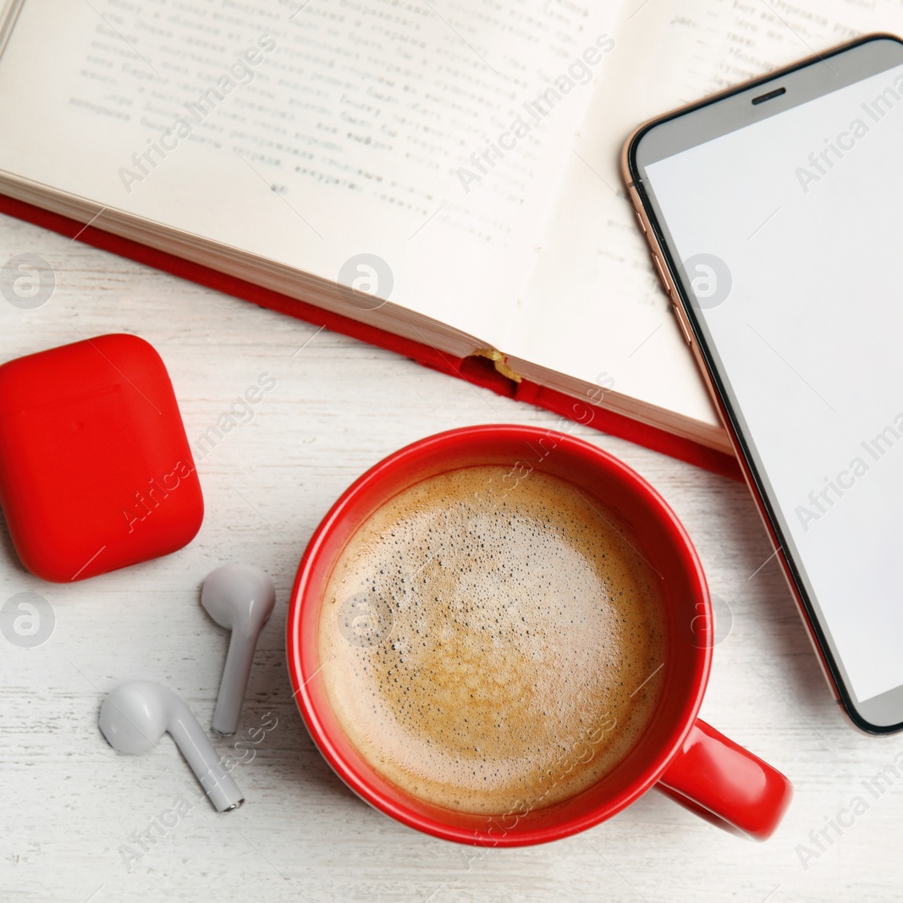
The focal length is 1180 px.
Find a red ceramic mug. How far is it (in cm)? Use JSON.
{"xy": [685, 666], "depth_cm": 25.1}
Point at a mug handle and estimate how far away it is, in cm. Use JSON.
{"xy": [725, 784], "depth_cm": 25.0}
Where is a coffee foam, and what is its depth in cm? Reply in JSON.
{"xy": [492, 642], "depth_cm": 25.9}
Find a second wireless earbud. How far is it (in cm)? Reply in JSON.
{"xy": [244, 624], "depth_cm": 27.3}
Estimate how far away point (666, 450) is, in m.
0.289
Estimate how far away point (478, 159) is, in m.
0.269
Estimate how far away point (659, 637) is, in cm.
26.2
